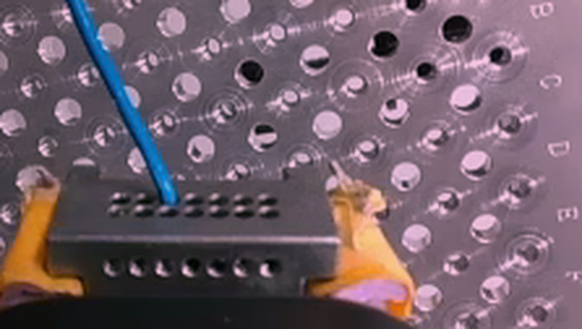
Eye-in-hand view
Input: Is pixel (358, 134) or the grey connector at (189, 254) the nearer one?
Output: grey connector at (189, 254)
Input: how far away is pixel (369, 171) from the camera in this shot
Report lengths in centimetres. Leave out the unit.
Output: 26.6
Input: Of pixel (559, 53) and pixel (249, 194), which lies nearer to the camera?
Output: pixel (249, 194)
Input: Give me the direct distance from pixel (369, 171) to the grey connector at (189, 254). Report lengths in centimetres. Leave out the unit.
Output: 16.1
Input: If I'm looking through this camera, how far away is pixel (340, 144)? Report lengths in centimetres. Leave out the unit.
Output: 25.8
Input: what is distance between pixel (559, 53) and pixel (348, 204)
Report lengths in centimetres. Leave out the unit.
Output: 15.0
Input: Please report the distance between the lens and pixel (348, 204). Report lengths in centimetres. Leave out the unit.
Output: 12.9
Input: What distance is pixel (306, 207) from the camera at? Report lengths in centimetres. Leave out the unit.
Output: 11.9
